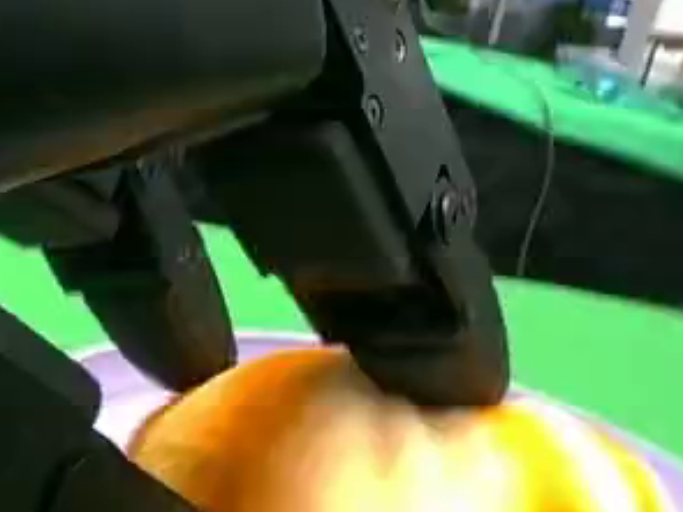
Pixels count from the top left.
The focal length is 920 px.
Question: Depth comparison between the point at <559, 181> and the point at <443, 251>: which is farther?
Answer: The point at <559, 181>.

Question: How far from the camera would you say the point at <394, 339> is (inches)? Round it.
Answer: 5 in.

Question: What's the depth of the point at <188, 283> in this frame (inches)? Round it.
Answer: 6 in.

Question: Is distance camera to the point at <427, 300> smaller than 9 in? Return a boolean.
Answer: True

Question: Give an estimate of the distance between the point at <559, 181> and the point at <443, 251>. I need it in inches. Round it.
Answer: 28 in.

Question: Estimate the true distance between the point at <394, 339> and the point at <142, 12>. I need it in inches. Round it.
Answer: 3 in.

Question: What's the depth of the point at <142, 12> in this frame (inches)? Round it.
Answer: 3 in.

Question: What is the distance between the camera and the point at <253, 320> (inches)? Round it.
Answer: 14 in.

